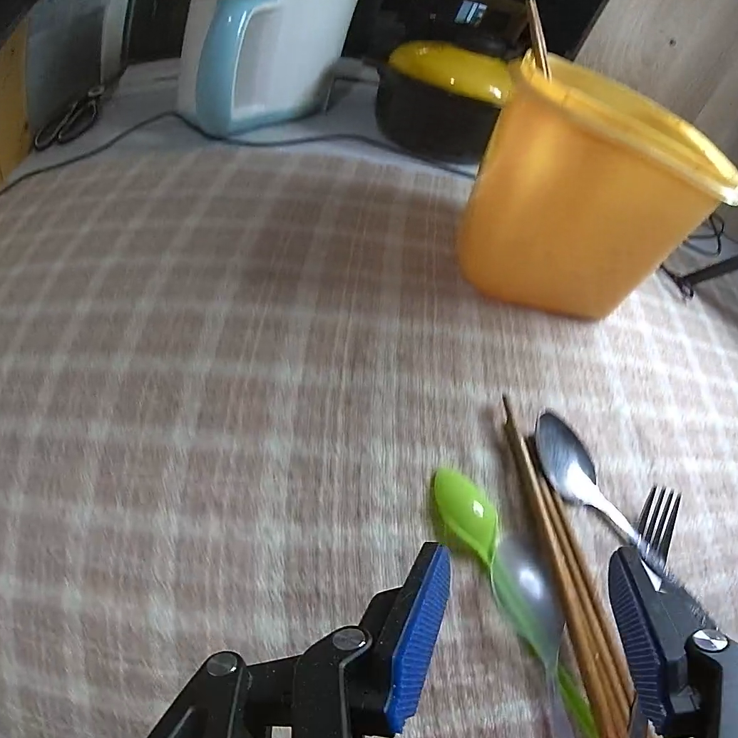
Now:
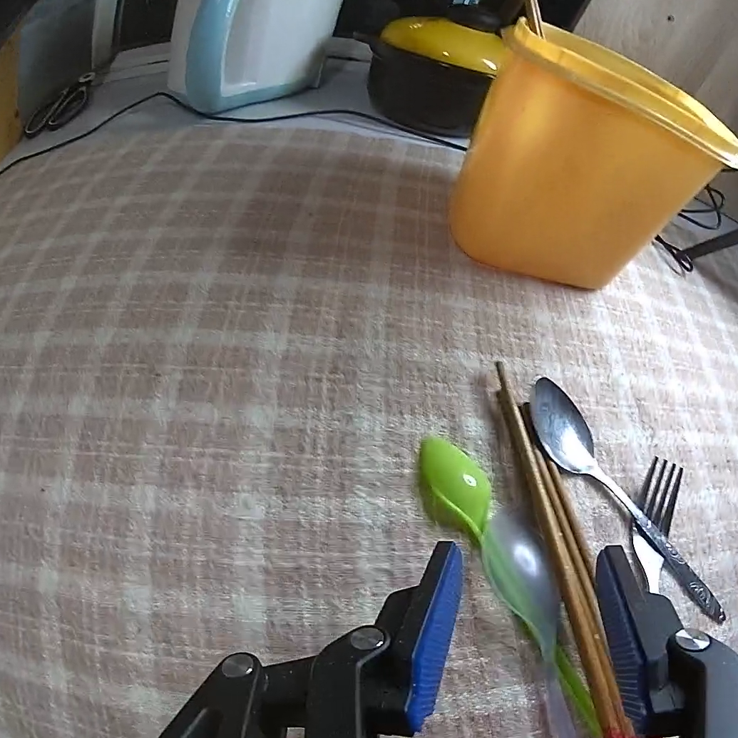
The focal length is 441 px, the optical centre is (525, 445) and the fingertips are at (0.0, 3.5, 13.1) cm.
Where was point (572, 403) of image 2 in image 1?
[575, 434]
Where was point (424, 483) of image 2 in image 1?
[435, 513]
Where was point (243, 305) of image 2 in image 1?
[259, 336]
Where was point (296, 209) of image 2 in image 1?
[309, 239]
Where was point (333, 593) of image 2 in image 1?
[350, 615]
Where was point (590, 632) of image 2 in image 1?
[590, 651]
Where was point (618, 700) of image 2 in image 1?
[622, 711]
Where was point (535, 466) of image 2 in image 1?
[539, 495]
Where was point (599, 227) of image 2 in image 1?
[601, 260]
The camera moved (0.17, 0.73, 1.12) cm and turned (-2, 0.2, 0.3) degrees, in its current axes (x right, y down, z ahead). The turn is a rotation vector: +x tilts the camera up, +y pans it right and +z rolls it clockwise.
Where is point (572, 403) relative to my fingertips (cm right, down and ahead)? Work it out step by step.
In image 1: (575, 434)
Lens distortion: too large to triangulate
Estimated depth ≈ 22.4 cm
Right of the camera = (x - centre x) * depth / focal length = (572 - 525) * 22.4 / 441 = 2.4 cm
Down from the camera = (y - centre y) * depth / focal length = (403 - 445) * 22.4 / 441 = -2.1 cm
Offset = (right, down, depth) - fingertips = (2.4, -2.1, 22.4) - (0.0, 3.5, 13.1) = (2.4, -5.6, 9.3) cm
Between the fingers? no
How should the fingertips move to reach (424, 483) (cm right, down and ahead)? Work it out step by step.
In image 1: (435, 513)
Lens distortion: small
Corrected for the turn = (435, 513) rotated by (2, -0.2, -0.3) degrees = (434, 498)
Shift in y = 498 - 483 = 15 px
Pixels from centre = 498 - 445 = 53 px
Depth = (focal length * move down - pixels from centre * move ahead) / shift = (441 * 0.73 - 53 * 1.12) / 15 = (321.93 - 59.36) / 15 = 262.57 / 15 = 17.5 cm
Right of the camera = (x - centre x) * depth / focal length = (424 - 525) * 17.5 / 441 = -4.0 cm
Down from the camera = (y - centre y) * depth / focal length = (483 - 445) * 17.5 / 441 = 1.5 cm
Offset = (right, down, depth) - fingertips = (-4.0, 1.5, 17.5) - (0.0, 3.5, 13.1) = (-4.0, -2.0, 4.4) cm
Between the fingers? no
